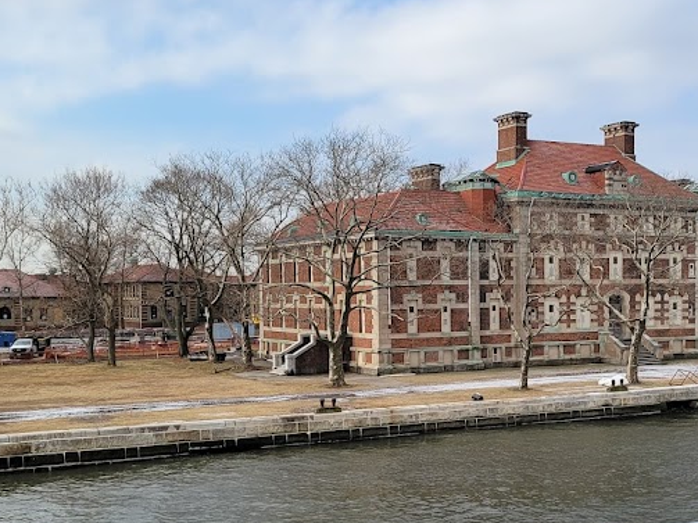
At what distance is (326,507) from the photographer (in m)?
20.1

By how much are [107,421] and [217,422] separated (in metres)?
3.47

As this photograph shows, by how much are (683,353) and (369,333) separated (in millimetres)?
18532

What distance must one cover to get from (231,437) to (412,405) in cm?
659

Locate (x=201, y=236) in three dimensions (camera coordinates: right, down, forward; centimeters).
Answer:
(-872, -143, 5710)

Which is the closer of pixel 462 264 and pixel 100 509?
pixel 100 509

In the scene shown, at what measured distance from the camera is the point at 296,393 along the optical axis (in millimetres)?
35980

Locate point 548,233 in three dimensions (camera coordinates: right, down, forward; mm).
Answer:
(10571, -1490, 47190)

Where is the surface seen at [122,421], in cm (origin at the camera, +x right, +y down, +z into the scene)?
(-682, 493, 2882)

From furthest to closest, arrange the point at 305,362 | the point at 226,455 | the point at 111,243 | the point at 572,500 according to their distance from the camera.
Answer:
the point at 111,243 → the point at 305,362 → the point at 226,455 → the point at 572,500

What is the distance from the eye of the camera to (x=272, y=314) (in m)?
56.1

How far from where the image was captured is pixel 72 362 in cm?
5479

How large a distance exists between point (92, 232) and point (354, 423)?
3238cm

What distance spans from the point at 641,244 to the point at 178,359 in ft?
90.2

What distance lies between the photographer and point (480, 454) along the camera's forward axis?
2573 centimetres

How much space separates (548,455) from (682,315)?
91.9 feet

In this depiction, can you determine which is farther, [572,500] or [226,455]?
[226,455]

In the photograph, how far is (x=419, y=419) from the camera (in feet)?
97.6

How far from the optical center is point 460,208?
1895 inches

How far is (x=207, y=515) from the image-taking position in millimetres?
19859

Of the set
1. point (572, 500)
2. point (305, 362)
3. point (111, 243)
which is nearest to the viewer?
point (572, 500)

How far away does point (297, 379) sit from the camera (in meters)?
42.2

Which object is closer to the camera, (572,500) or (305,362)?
(572,500)
